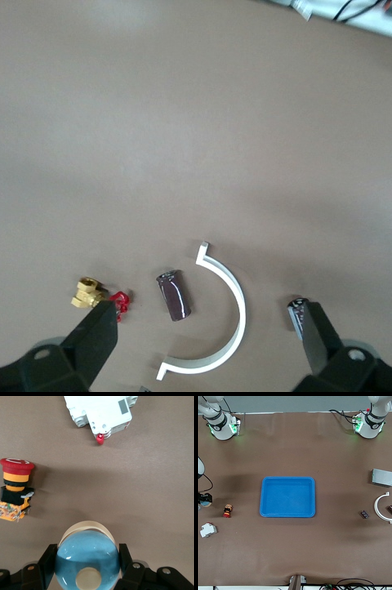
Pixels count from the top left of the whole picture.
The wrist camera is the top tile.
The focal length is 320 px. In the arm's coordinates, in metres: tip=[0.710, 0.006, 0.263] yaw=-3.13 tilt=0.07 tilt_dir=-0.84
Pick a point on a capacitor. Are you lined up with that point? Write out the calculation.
Capacitor: pixel (172, 295)
Spot straight below the gripper: (231, 237)
Error right in the picture ~ -0.080 m
Error up in the picture ~ -0.072 m
Picture right, in the arm's axes = (cos(yaw), sin(yaw)) = (cos(-3.13), sin(-3.13)) = (-1.000, -0.012)
Picture up, in the arm's axes = (-sin(yaw), cos(yaw)) = (0.012, -1.000)
Move = error right * picture right + error up * picture up = -0.080 * (-1.000, -0.012) + (-0.072) * (0.012, -1.000) = (0.079, 0.073) m
Target = tip + move = (0.710, 0.006) + (0.079, 0.073) = (0.789, 0.079) m
Distance to move = sqrt(0.079**2 + 0.073**2) = 0.108 m
Lined up (within 0.02 m)? 0.108 >= 0.02, so no
